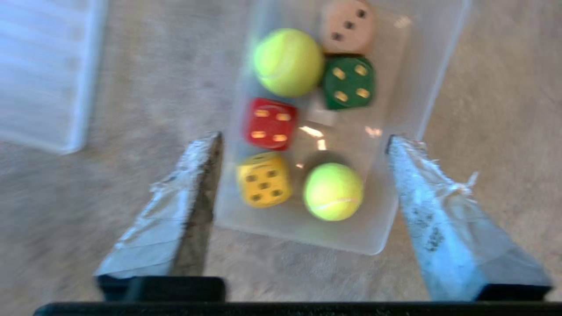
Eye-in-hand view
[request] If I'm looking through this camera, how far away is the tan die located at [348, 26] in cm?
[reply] 27.6 centimetres
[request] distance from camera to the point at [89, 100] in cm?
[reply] 33.7 centimetres
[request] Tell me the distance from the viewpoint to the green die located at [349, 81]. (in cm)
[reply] 28.4 centimetres
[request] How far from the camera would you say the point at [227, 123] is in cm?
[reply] 34.5 centimetres
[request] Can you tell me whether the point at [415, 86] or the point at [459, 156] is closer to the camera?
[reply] the point at [415, 86]
